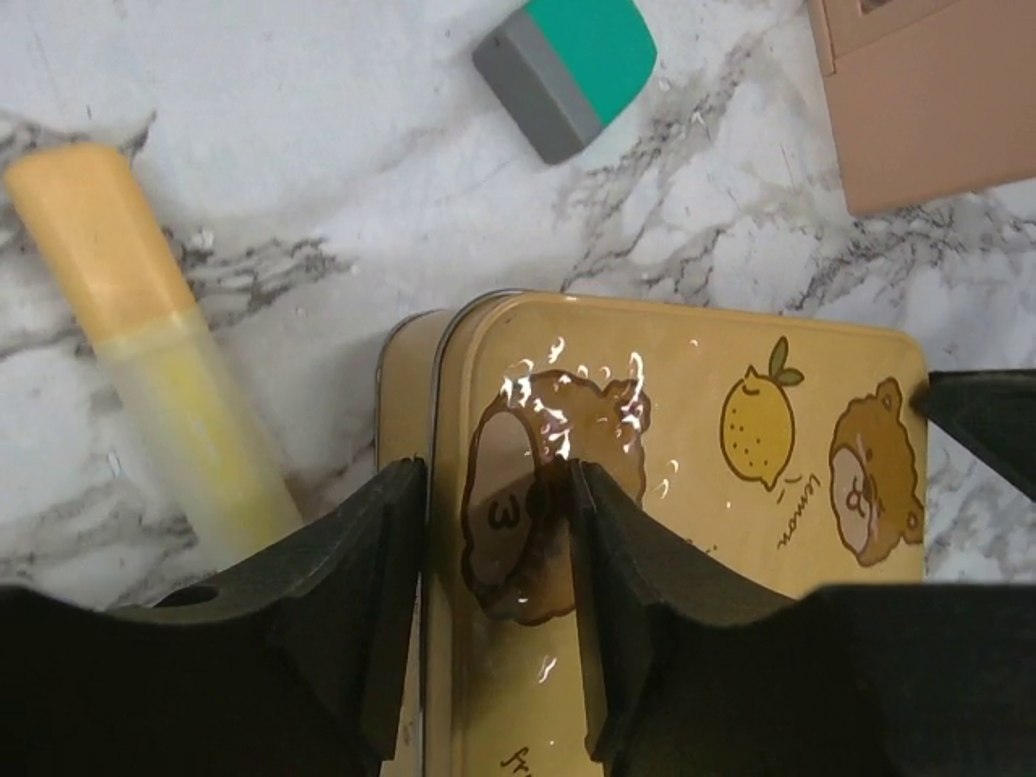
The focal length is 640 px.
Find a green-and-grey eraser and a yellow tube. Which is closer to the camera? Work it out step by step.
Green-and-grey eraser: pixel (567, 63), depth ≈ 18.8 cm
Yellow tube: pixel (76, 195), depth ≈ 13.3 cm
Comparison: 13.3 < 18.8
Closer: yellow tube
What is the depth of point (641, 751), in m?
0.07
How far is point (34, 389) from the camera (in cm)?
14.5
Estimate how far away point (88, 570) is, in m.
0.15
